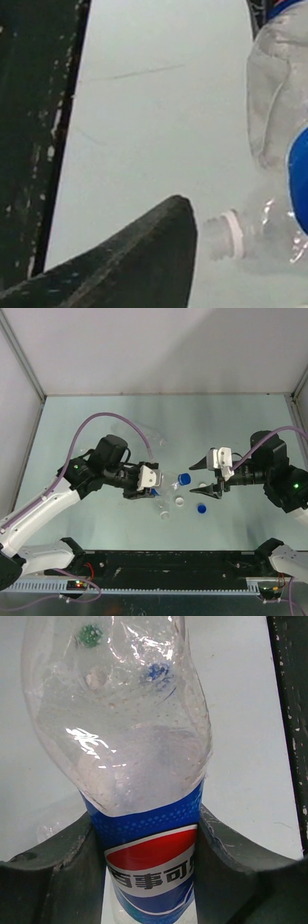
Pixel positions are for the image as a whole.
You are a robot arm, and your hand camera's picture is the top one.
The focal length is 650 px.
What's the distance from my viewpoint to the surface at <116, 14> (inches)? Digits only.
20.4
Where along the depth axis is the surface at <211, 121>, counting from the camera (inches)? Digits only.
19.2
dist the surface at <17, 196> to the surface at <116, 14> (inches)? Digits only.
6.2
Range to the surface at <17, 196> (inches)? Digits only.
18.2
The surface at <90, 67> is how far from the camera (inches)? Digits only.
19.7
